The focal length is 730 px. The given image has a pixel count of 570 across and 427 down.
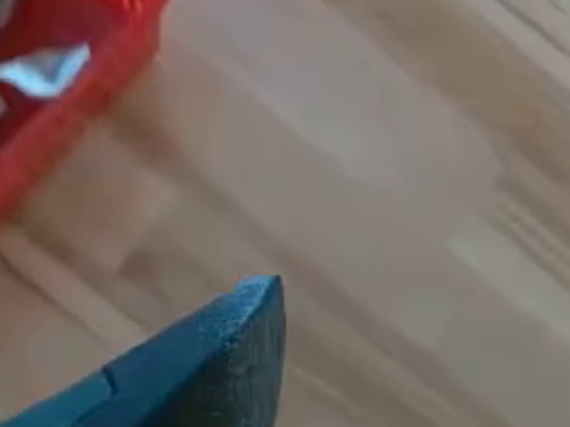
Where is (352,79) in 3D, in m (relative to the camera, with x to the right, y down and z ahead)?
(0.025, -0.050, 0.269)

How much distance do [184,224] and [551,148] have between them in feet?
0.451

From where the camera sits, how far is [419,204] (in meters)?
0.264

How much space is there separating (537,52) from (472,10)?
0.098 feet

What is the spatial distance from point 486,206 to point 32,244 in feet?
0.525

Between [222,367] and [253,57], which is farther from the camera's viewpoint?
[253,57]

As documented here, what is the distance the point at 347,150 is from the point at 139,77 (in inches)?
3.11

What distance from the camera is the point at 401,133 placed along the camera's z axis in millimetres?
266

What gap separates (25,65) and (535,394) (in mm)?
206

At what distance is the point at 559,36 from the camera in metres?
0.265

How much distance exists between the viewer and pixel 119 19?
27.0 centimetres

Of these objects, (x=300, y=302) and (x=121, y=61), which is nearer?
(x=121, y=61)

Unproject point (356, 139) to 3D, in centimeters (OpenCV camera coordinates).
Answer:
(2.7, -2.7, 26.7)

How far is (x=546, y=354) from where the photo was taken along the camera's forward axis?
10.12 inches

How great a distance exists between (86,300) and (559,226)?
171 millimetres

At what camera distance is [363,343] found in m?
0.261

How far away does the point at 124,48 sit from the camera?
0.726 ft

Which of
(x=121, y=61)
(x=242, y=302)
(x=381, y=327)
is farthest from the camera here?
(x=381, y=327)

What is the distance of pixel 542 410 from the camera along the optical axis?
0.256 metres

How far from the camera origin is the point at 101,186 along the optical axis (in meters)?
0.271

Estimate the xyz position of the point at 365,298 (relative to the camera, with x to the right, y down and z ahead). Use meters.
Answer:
(0.030, 0.030, 0.262)

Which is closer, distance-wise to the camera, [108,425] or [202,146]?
[108,425]

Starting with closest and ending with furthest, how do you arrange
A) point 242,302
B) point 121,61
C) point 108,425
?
point 108,425 → point 242,302 → point 121,61
